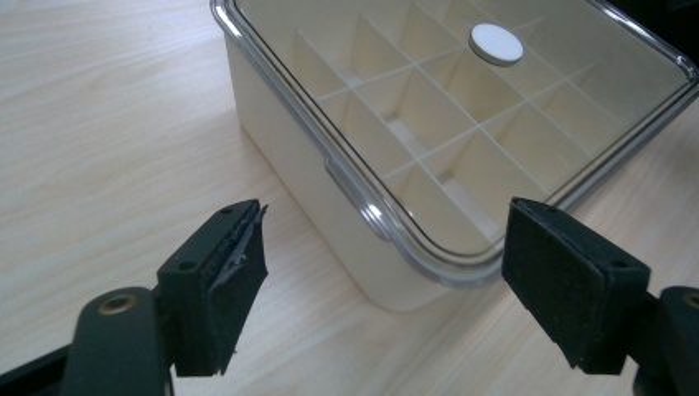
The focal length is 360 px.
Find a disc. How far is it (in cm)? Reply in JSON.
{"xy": [495, 43], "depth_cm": 22.4}
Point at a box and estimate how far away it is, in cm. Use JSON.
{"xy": [460, 124], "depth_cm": 24.0}
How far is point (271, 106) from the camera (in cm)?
18.5
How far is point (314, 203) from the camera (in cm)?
20.0
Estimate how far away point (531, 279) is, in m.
0.088
